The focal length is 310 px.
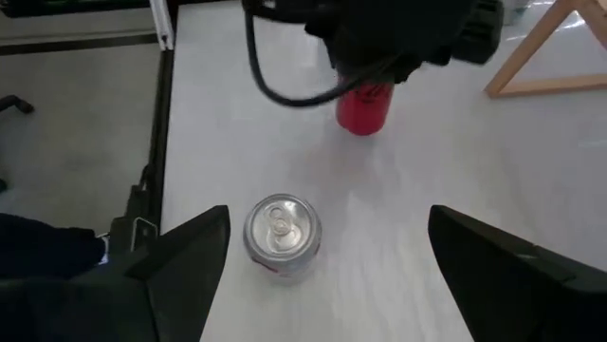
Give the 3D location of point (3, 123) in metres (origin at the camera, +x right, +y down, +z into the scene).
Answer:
(-1.406, -0.229, 1.424)

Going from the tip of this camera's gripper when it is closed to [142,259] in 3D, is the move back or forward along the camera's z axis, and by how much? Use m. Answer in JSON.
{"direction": "back", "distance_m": 0.041}

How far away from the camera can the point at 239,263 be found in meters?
0.347

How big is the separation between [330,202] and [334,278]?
3.51 inches

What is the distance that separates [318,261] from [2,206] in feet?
5.081

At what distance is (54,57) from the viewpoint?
5.269ft

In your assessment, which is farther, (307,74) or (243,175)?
(307,74)

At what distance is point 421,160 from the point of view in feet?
1.334

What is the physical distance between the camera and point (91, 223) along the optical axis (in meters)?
1.229

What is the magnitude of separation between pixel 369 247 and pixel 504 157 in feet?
0.745

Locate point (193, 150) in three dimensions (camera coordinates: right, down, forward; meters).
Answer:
(-0.147, -0.029, 0.410)

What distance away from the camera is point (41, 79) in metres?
1.542

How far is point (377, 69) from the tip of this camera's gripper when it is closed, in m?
0.139

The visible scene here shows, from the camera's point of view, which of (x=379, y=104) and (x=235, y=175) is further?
(x=235, y=175)

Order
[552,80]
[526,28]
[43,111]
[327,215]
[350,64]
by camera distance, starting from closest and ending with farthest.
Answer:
1. [350,64]
2. [327,215]
3. [552,80]
4. [526,28]
5. [43,111]

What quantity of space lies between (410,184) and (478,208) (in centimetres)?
8.7

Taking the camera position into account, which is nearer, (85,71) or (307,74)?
(307,74)

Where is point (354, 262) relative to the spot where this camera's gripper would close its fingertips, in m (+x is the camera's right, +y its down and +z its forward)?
(0.046, 0.084, 0.240)

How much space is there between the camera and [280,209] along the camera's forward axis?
0.248 m

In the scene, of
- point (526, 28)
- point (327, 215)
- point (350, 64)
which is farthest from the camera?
point (526, 28)

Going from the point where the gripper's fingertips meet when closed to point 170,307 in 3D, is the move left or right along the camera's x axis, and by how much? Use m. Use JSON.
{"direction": "left", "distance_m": 0.041}

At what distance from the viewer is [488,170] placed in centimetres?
40.1

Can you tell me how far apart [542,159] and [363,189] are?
24.9 cm

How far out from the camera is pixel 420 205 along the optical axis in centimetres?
37.9

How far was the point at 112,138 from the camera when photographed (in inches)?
55.09

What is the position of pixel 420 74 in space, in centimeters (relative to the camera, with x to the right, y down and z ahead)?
(18.0, -15.0, 47.2)

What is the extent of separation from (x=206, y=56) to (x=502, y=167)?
18.11 inches
